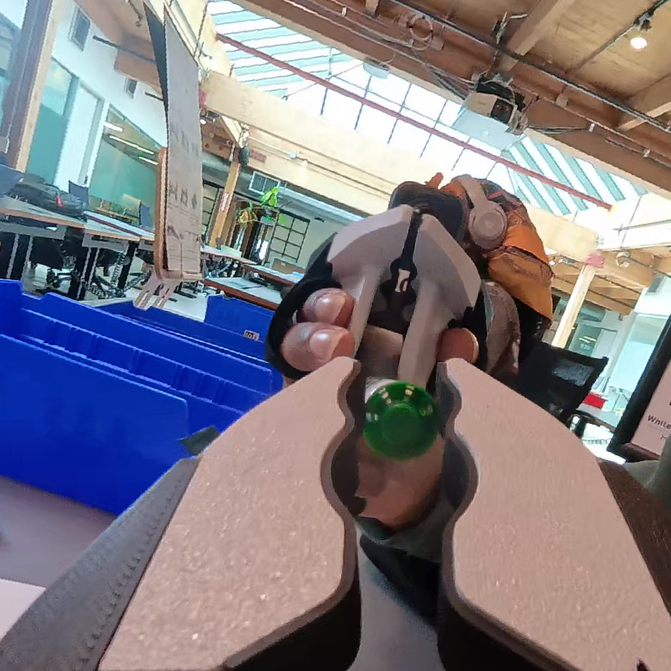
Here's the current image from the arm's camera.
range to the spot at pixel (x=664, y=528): 74 millimeters
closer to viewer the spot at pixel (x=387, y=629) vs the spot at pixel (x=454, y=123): the spot at pixel (x=387, y=629)
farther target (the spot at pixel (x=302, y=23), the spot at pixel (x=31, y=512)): the spot at pixel (x=302, y=23)
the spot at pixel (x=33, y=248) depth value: 4222 millimeters
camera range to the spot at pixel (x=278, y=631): 65 millimeters
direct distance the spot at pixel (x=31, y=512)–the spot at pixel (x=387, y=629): 253 millimeters
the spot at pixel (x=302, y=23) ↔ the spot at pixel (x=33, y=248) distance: 2838 millimeters
